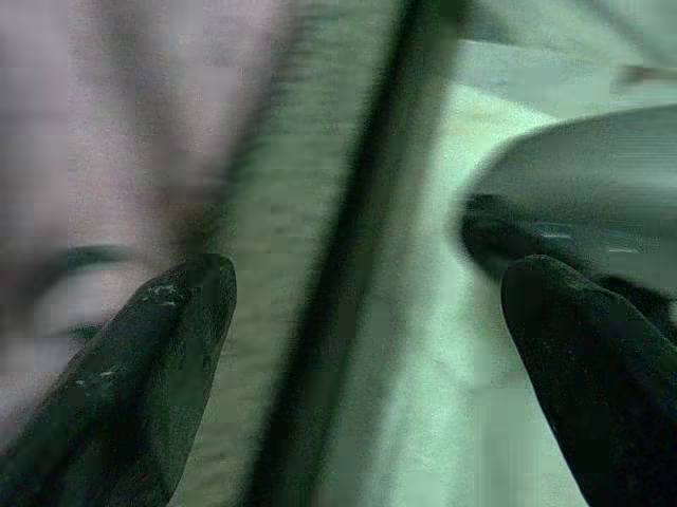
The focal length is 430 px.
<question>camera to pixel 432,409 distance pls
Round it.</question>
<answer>0.52 m.</answer>
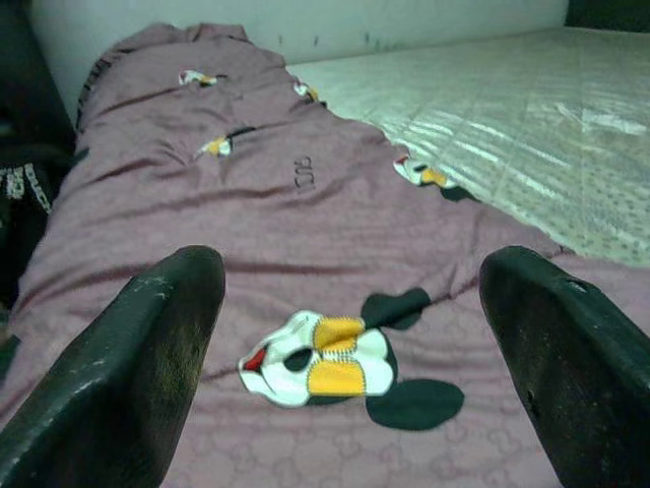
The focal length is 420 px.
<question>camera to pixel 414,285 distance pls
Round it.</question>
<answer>0.33 m.</answer>
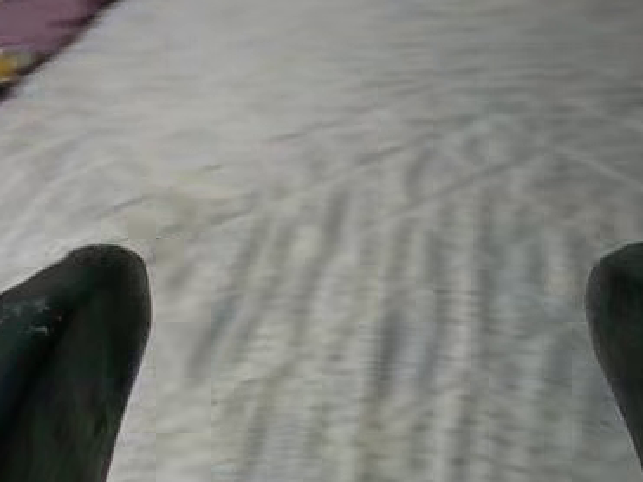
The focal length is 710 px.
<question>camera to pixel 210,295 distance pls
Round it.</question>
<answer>0.61 m.</answer>
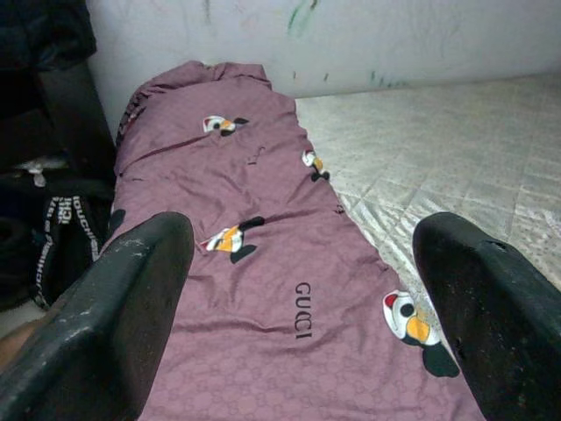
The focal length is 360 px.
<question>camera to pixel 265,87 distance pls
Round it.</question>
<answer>1.12 m.</answer>
